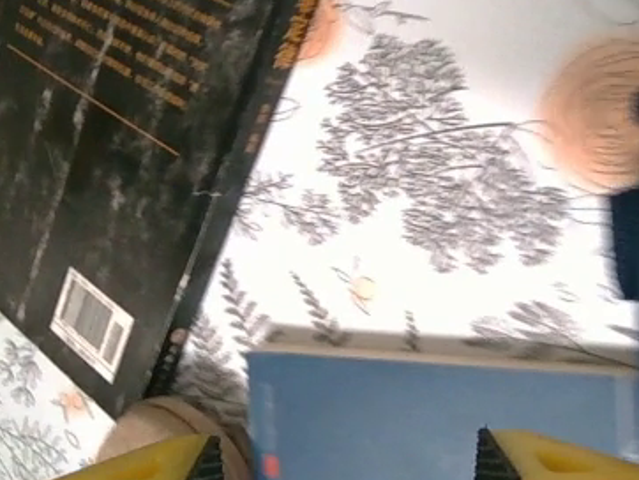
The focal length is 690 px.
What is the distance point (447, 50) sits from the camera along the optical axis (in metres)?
0.20

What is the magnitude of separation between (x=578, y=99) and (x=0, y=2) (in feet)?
0.76

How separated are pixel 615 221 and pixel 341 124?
8.9 centimetres

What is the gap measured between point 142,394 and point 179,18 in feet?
0.44

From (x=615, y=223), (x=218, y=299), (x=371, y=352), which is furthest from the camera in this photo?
(x=218, y=299)

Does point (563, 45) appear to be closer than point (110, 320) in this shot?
Yes

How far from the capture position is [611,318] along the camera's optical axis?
0.588 feet

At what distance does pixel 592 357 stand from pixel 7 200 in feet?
0.76

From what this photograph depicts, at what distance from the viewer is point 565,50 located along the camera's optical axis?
0.18m

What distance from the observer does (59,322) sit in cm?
27.7

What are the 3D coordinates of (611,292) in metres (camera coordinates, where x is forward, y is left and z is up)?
(0.179, -0.076, -0.014)

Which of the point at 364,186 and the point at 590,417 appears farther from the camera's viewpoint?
the point at 364,186

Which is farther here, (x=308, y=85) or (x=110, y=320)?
(x=110, y=320)

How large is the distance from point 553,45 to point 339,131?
70 mm

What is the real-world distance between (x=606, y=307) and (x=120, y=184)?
0.17m

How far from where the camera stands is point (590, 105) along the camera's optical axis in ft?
0.58

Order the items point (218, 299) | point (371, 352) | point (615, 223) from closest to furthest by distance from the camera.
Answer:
point (615, 223) → point (371, 352) → point (218, 299)

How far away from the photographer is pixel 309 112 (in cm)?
22.4

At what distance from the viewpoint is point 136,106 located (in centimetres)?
24.4

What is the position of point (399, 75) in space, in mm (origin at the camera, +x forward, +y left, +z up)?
(206, -24, 50)

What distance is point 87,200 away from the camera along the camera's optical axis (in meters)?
0.26

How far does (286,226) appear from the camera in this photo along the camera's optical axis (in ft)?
0.76

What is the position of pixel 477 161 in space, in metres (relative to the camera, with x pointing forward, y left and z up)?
(0.195, -0.045, 0.023)
